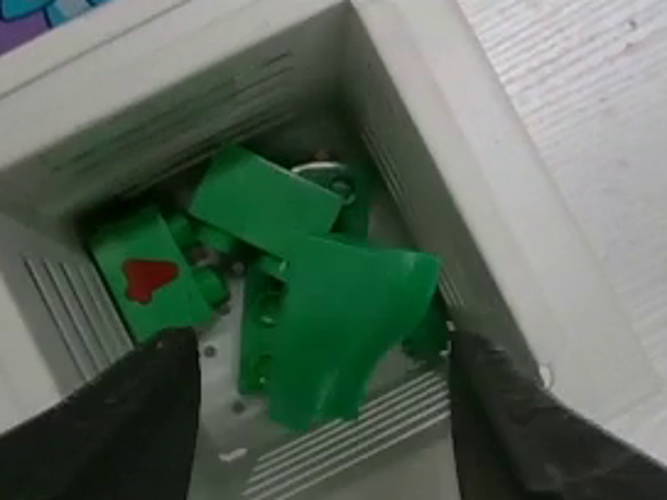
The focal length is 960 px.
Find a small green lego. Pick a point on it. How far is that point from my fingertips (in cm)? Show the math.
Where the fingertips would meet: at (317, 351), depth ≈ 14.9 cm
Small green lego: at (253, 197), depth ≈ 22.1 cm
Ahead = object depth - fingertip depth = 22.1 - 14.9 = 7.2 cm
Right of the fingertips ≈ -1.7 cm
Down from the fingertips ≈ -2.7 cm
Distance = sqrt(ahead^2 + right^2 + down^2) = sqrt(7.2^2 + (-1.7)^2 + (-2.7)^2) = 7.9 cm
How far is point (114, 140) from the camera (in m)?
0.180
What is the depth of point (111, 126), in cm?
16.8
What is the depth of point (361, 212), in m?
0.258
